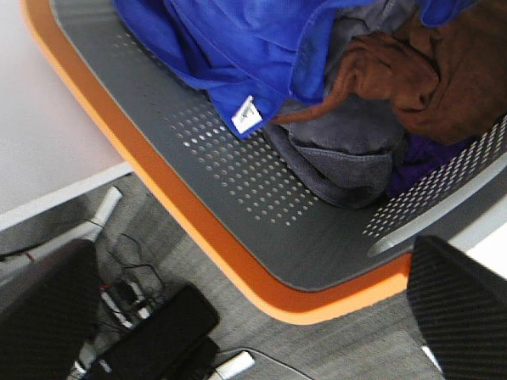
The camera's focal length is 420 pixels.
Of the towel at (239, 32) and the grey basket at (239, 186), the object located farther from the end-effector's fingertips is the towel.
In image terms, the vertical direction the brown cloth at (425, 75) must move to reach the grey basket at (239, 186) is down.
The grey cloth at (348, 151) is out of line with the gripper, and to fix that it must be moved in the image to the left.
In image terms, the vertical direction the brown cloth at (425, 75) must move to reach the grey cloth at (348, 151) is down.
On the horizontal axis of the image, the gripper is positioned relative to the brown cloth at (425, 75) on the left.
